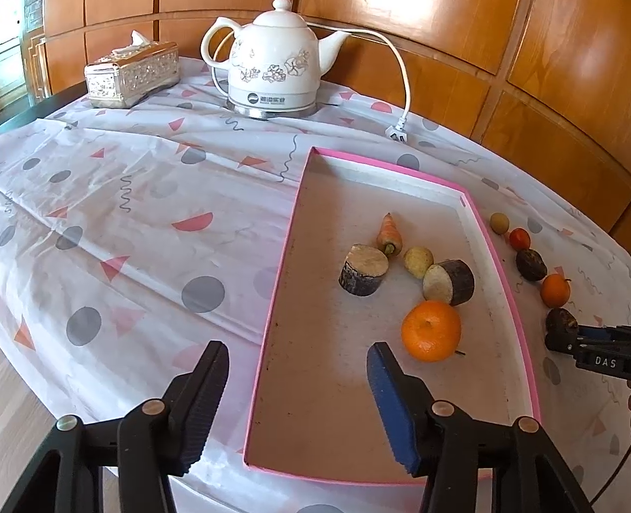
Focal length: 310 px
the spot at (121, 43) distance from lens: 57cm.
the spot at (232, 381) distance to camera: 17cm.
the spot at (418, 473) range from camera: 6cm.
